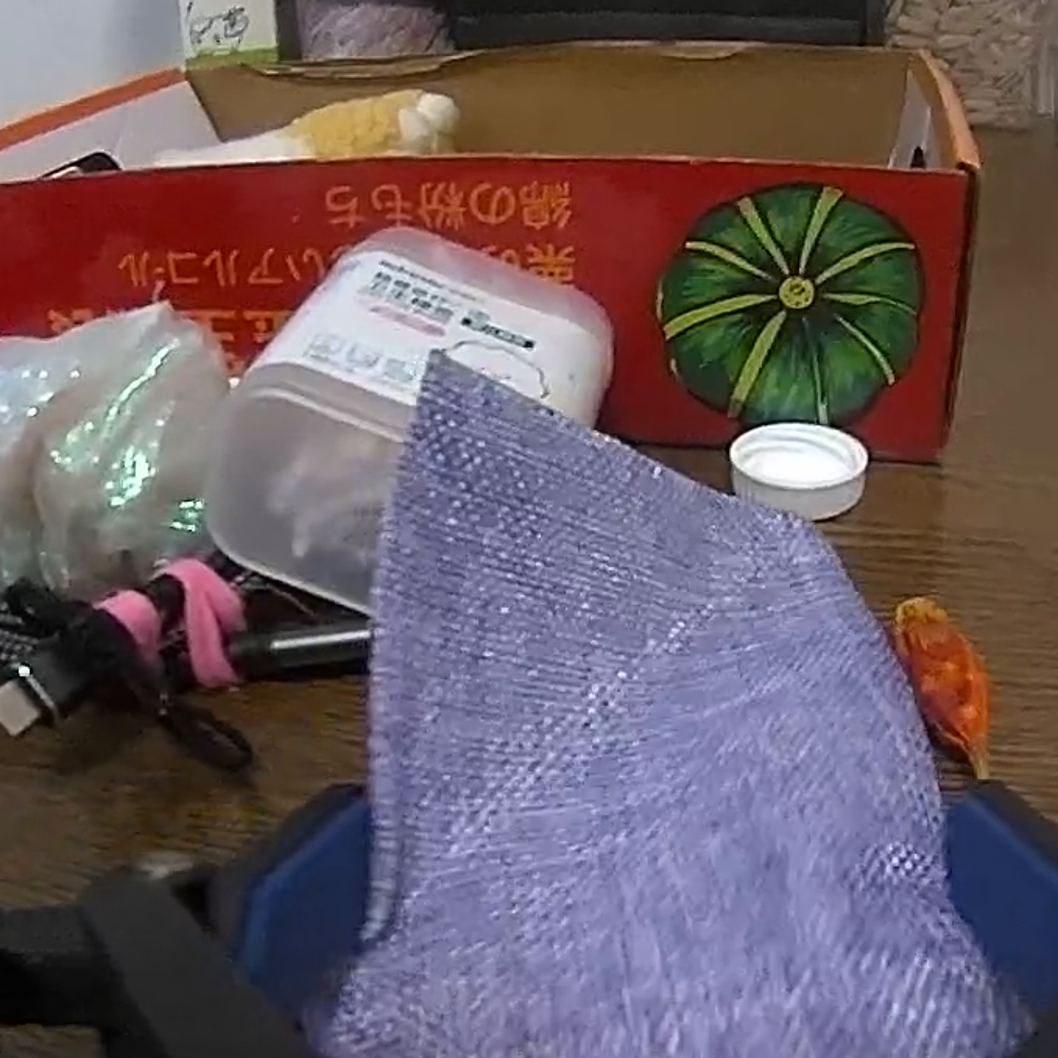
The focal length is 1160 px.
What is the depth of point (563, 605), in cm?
14.2
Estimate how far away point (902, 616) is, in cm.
20.2
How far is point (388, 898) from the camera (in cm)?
11.4
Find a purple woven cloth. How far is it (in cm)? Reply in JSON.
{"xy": [669, 634], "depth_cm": 14.4}
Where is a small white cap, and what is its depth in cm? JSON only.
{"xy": [790, 466], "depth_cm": 25.0}
